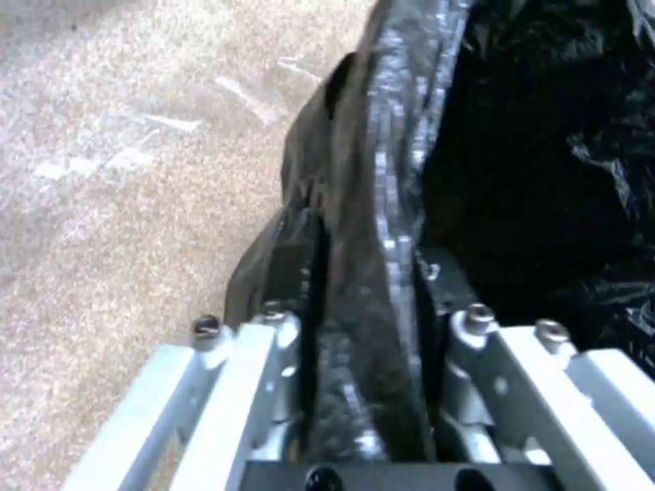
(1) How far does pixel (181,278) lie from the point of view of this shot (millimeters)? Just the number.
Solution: 320
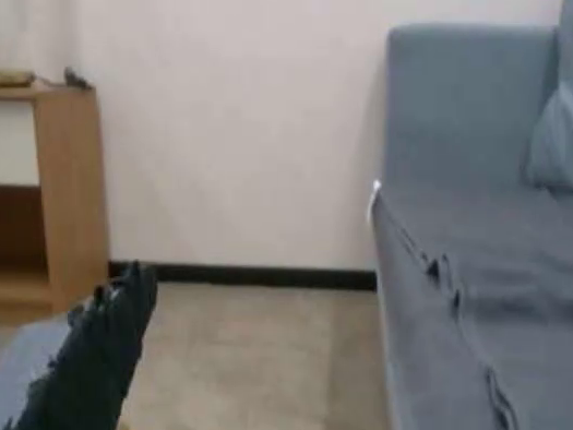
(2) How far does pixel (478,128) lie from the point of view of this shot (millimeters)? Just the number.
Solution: 1364
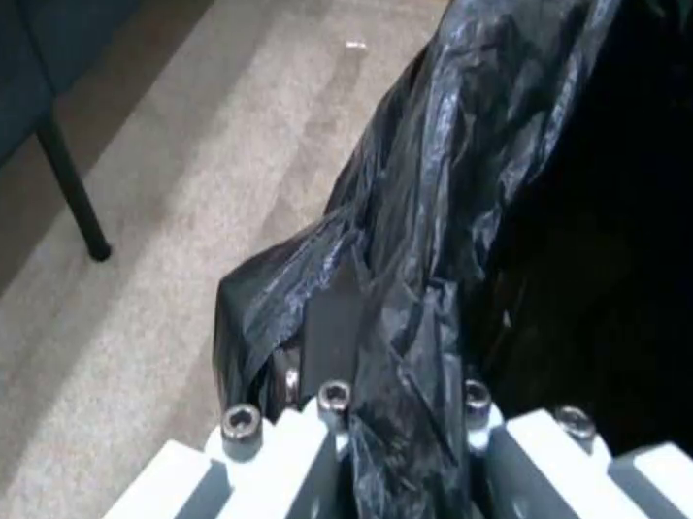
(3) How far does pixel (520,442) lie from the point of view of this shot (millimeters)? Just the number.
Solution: 83
